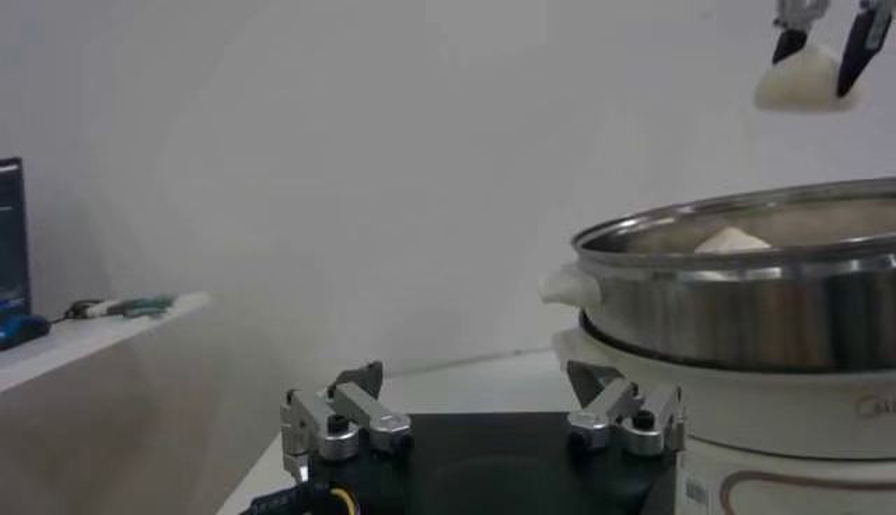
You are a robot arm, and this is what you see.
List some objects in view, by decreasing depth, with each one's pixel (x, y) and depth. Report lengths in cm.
1. black monitor: [14, 273]; 68.5 cm
2. blue computer mouse: [16, 330]; 51.0 cm
3. white electric steamer: [772, 314]; 25.8 cm

